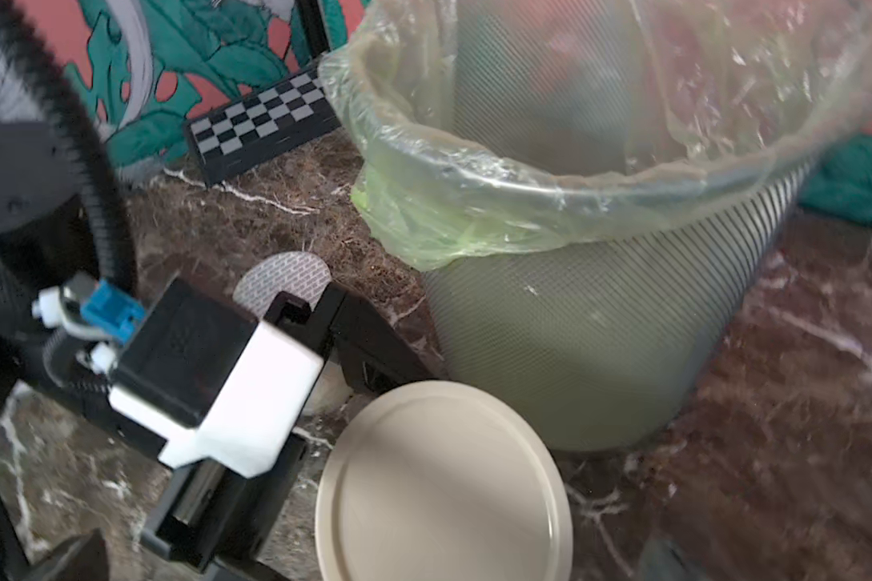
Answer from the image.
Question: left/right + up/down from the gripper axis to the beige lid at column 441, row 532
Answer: You'd move 2.2 cm right and 5.9 cm down.

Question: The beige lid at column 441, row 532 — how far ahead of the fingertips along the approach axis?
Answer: Still 5.1 cm.

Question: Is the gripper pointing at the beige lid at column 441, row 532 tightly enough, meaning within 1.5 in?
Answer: No.

